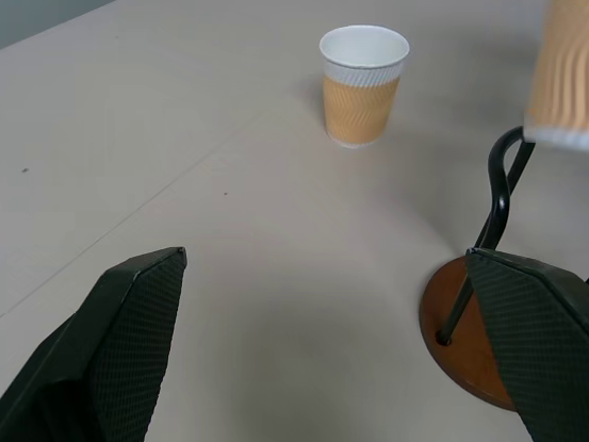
Tell me how much more distant pixel (392,129) is than the held cup at (578,64). Roughly is fine.

~263 millimetres

how far away is pixel (439,236) from the camera in this shot
Roughly is fine.

~308 millimetres

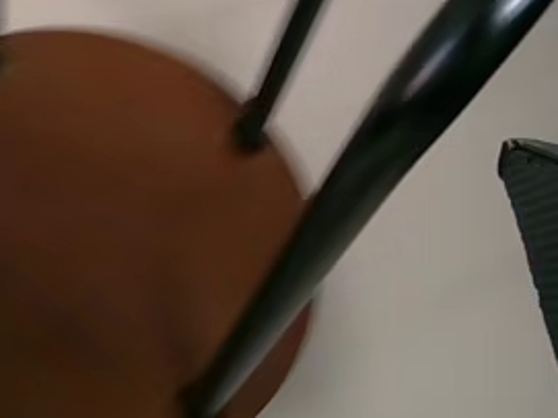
Tell me how much more distant pixel (258,118) is than pixel (429,91). Roughly is fine.

~103 millimetres

how far away is pixel (287,381) from the camera in this shot
Roughly is fine.

~167 millimetres

